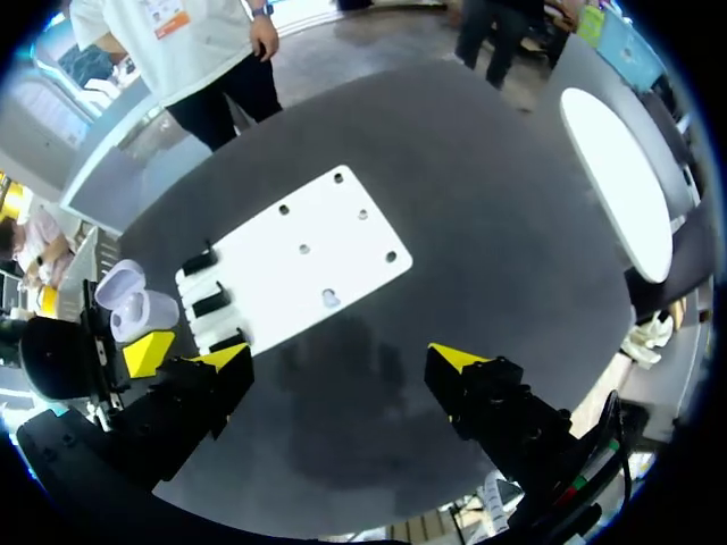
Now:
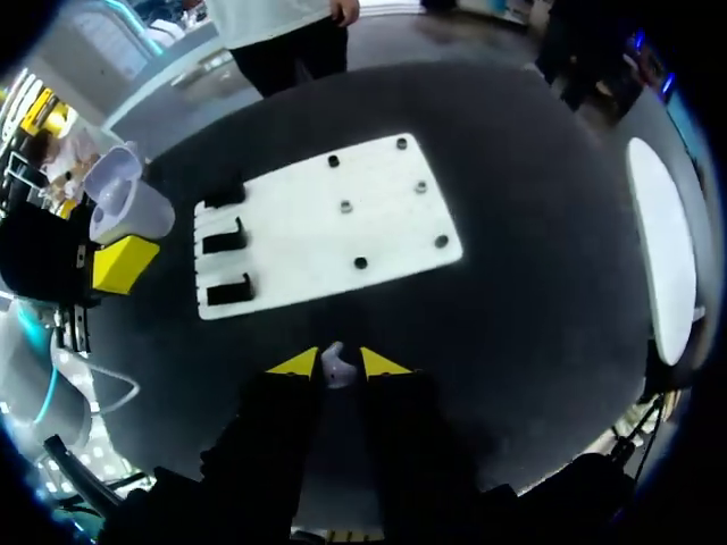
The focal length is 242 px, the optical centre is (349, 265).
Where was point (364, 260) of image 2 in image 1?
[330, 290]
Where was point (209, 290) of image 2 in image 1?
[211, 348]
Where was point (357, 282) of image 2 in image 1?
[330, 309]
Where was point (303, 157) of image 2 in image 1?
[257, 211]
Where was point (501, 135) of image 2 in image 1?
[429, 139]
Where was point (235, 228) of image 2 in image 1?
[217, 290]
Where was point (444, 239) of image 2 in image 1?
[393, 254]
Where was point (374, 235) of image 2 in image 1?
[333, 267]
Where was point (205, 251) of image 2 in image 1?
[196, 315]
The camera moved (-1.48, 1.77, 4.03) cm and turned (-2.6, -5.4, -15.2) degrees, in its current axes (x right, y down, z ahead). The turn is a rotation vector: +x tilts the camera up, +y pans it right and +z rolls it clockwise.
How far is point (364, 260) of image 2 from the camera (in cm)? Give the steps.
Match in image 1: (330, 290)
Lens distortion: small
Without the rotation = (330, 290) rotated by (2.6, 5.4, 15.2) degrees = (348, 276)
Disparity in x = 348 - 364 = -16 px
Pixels from centre = 348 - 349 = -1 px
Depth = (focal length * move right - pixels from centre * move ahead) / disparity = (242 * (-1.48) - (-1) * 4.03) / (-16) = (-358.16 - (-4.03)) / (-16) = -354.13 / (-16) = 22.1 cm
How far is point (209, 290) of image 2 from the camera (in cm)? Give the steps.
Match in image 1: (211, 348)
Lens distortion: too large to triangulate
Estimated depth: about 22.1 cm
